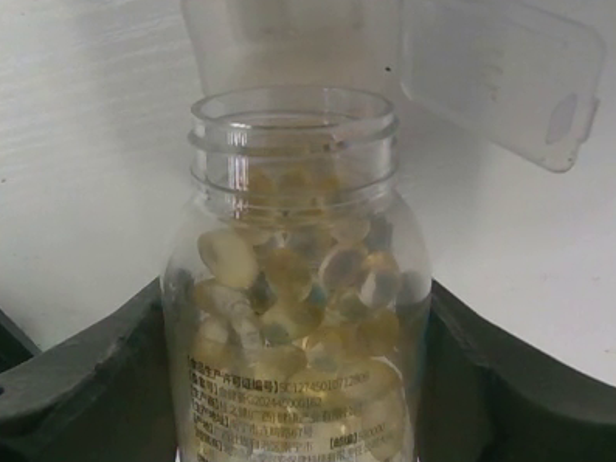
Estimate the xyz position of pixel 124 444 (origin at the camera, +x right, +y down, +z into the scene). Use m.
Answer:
(-0.027, 0.031, 0.089)

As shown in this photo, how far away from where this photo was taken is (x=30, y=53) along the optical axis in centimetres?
14.1

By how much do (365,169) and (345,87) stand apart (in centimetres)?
5.2

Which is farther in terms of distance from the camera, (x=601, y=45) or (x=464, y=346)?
(x=601, y=45)

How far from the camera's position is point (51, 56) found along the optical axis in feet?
0.46

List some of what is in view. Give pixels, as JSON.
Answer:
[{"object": "small clear vial", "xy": [295, 448]}]

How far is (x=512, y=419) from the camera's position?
71 mm

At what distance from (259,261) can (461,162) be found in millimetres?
89

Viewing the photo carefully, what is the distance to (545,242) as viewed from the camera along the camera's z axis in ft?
0.63

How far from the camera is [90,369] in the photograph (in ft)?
0.27

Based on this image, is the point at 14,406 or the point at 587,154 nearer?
the point at 14,406

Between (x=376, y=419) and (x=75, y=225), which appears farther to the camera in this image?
(x=75, y=225)

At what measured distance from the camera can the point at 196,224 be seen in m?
0.10

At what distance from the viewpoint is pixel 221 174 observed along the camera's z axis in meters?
0.10

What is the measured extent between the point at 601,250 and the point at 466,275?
4.3cm

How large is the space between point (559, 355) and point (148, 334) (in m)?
0.19

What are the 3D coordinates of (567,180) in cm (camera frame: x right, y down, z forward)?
(7.4, -1.5, 17.3)

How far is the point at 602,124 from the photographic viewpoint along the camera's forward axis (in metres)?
0.16
